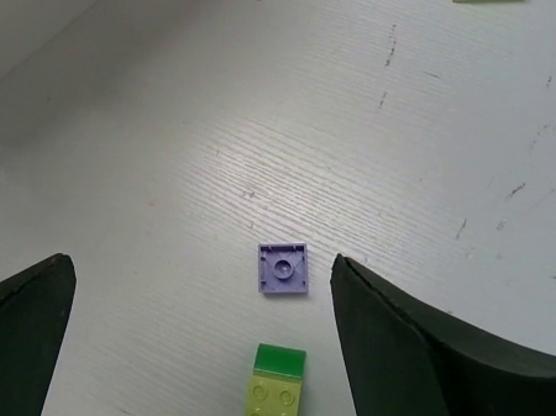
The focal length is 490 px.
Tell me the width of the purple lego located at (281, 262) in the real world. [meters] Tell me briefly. Around 0.032 metres across.
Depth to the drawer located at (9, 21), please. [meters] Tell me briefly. The drawer located at (9, 21) sits about 0.369 metres away.
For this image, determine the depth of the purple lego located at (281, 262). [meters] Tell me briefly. Roughly 0.323 metres.
